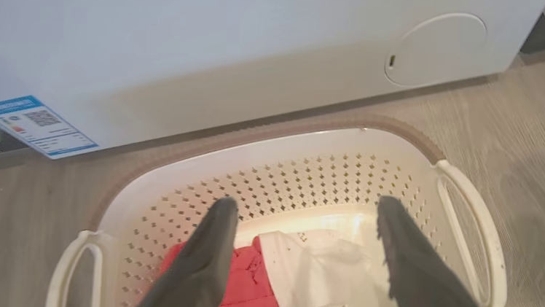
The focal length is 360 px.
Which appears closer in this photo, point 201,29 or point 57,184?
point 201,29

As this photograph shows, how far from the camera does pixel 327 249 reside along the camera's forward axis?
0.369 metres

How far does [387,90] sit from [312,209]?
17.3 cm

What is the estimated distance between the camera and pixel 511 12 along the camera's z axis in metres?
0.330

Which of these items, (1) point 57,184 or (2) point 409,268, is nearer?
(2) point 409,268

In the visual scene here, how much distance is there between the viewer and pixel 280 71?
0.381 metres

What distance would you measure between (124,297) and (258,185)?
0.147 m

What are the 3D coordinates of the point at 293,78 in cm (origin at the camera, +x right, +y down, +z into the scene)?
(2.4, -8.1, 39.2)

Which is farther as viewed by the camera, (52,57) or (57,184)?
(57,184)

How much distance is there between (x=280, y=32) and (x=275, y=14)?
0.020 metres

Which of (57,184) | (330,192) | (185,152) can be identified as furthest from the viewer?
(57,184)

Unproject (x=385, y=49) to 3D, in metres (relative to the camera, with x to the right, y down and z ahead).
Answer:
(0.117, -0.108, 0.366)

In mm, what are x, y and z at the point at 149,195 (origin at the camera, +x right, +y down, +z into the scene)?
(-106, 37, 327)

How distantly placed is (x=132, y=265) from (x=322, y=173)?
188 mm

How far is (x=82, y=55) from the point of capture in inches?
13.43

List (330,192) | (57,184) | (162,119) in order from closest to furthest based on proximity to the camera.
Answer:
(330,192)
(162,119)
(57,184)

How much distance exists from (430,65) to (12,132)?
47.8 cm

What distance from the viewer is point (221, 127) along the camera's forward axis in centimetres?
47.8

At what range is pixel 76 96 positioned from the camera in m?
0.390

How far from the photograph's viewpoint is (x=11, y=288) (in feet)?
1.515

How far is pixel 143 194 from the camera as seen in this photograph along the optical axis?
0.324m

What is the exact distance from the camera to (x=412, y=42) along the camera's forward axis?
14.11 inches
